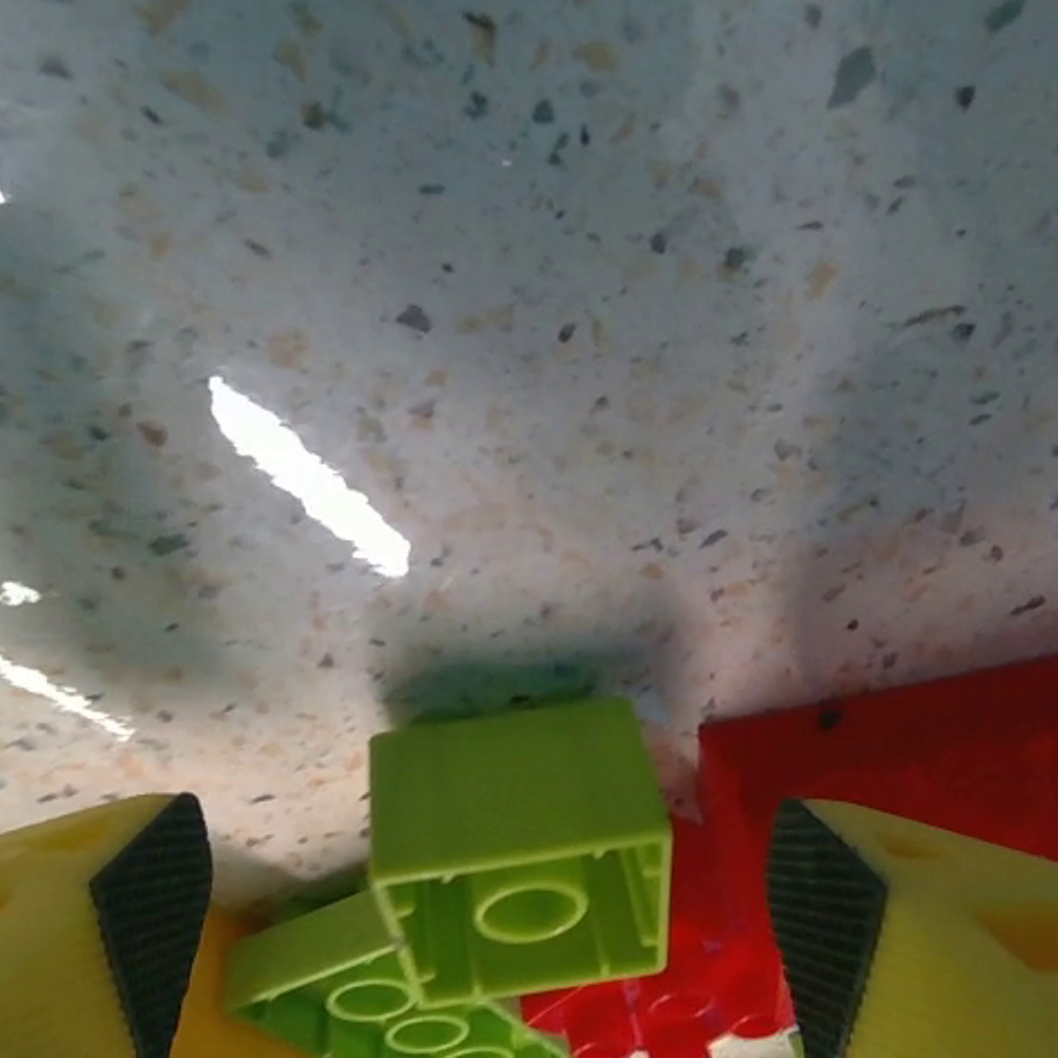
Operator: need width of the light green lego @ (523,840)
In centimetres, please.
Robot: 3.1
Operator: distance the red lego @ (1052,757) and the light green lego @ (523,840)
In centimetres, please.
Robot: 6.6
